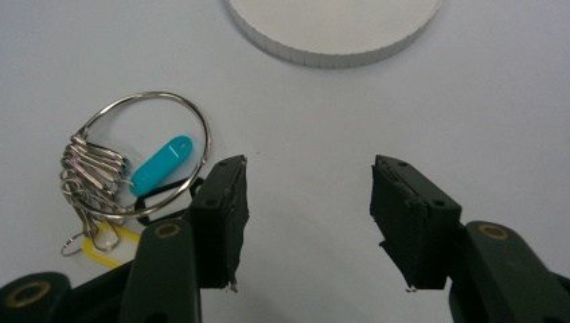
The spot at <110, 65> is 0.0 cm above the work surface.
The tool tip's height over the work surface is 7.1 cm.
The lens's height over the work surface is 18.2 cm.
